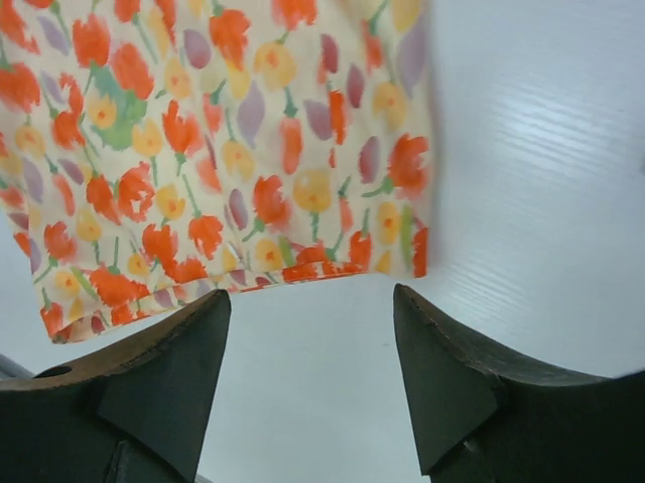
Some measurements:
| the spot at [473, 154] z-depth | 24 cm. |
| which farther the spot at [29, 57] vs the spot at [606, 88] | The spot at [29, 57]. |
| the spot at [330, 45] depth estimate | 23 cm. |
